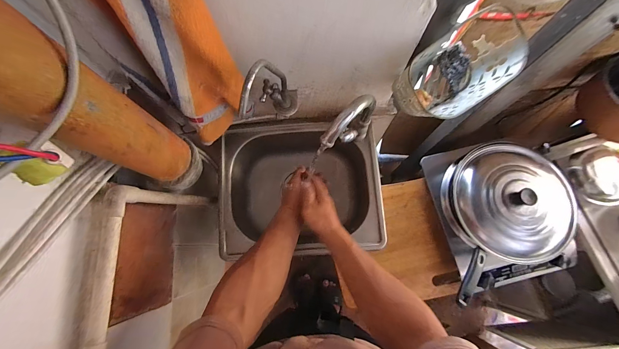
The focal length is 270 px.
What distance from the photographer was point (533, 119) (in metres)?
0.869

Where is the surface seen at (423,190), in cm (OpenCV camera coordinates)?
(35.7, 5.1, 82.8)

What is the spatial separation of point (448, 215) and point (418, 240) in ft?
0.394

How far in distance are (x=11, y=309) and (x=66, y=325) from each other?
0.083m

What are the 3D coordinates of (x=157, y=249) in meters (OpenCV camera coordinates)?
(-0.281, 0.138, 0.488)

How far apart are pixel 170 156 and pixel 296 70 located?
250 mm

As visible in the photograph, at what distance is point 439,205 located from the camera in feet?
2.464

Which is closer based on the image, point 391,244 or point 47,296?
point 47,296

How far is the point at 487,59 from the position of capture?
491 mm

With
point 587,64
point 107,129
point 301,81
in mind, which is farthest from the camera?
point 587,64

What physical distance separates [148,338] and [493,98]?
0.792 m

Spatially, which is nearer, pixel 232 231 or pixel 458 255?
pixel 232 231

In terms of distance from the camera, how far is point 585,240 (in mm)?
739

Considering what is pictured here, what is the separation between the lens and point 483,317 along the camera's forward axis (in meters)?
1.220

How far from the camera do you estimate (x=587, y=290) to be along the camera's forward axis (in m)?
0.927

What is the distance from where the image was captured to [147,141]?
1.055 feet

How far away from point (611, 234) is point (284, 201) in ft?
2.953

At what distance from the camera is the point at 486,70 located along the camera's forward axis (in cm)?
49.7

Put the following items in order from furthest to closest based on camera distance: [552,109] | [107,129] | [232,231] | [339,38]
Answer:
[552,109], [232,231], [339,38], [107,129]

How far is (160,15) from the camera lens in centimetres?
28.5

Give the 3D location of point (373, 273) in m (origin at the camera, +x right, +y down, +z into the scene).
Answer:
(0.101, 0.155, 0.418)

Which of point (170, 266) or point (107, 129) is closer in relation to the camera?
point (107, 129)

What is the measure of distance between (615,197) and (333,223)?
0.806 m
